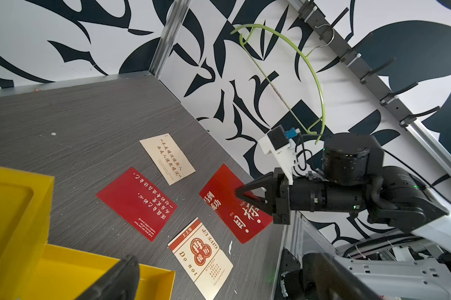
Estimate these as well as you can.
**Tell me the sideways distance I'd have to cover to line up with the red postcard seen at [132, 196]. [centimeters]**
Left by 20.0 cm

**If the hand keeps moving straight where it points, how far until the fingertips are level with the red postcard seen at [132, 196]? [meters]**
0.270 m

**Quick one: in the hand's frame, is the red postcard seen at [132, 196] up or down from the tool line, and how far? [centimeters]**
Down by 16.3 cm

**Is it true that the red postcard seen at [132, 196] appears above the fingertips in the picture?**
Yes

